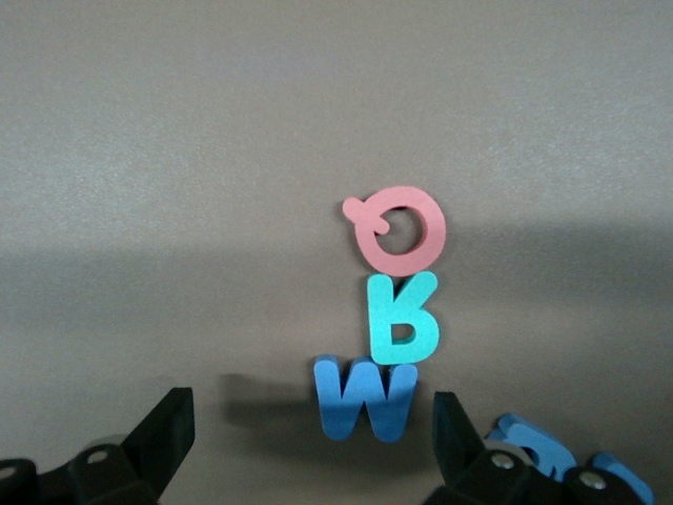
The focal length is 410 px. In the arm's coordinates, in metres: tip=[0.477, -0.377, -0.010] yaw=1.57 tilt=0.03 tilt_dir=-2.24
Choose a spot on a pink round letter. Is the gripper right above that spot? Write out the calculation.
Pink round letter: pixel (365, 213)
Going straight down, the gripper lands at: (314, 411)
Gap right in the image ~ 0.022 m
Gap up in the image ~ 0.079 m
Image right, in the arm's axes = (cos(yaw), sin(yaw)) = (cos(1.57), sin(1.57)) = (0.001, 1.000)
Image up, in the arm's axes = (-sin(yaw), cos(yaw)) = (-1.000, 0.001)
Move = gap right * image right + gap up * image up = 0.022 * (0.001, 1.000) + 0.079 * (-1.000, 0.001) = (-0.079, 0.022) m
New position = tip + move = (0.477, -0.377) + (-0.079, 0.022) = (0.398, -0.355) m
Length of the move = sqrt((-0.079)**2 + 0.022**2) = 0.082 m
Lined up (within 0.02 m)? 0.082 >= 0.02, so no
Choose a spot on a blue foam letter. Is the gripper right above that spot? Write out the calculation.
Blue foam letter: pixel (340, 409)
Going straight down, the gripper lands at: (314, 411)
Gap right in the image ~ 0.011 m
Gap up in the image ~ 0.006 m
Image right, in the arm's axes = (cos(yaw), sin(yaw)) = (cos(1.57), sin(1.57)) = (0.001, 1.000)
Image up, in the arm's axes = (-sin(yaw), cos(yaw)) = (-1.000, 0.001)
Move = gap right * image right + gap up * image up = 0.011 * (0.001, 1.000) + 0.006 * (-1.000, 0.001) = (-0.006, 0.011) m
New position = tip + move = (0.477, -0.377) + (-0.006, 0.011) = (0.471, -0.366) m
Length of the move = sqrt((-0.006)**2 + 0.011**2) = 0.013 m
Lined up (within 0.02 m)? 0.013 < 0.02, so yes
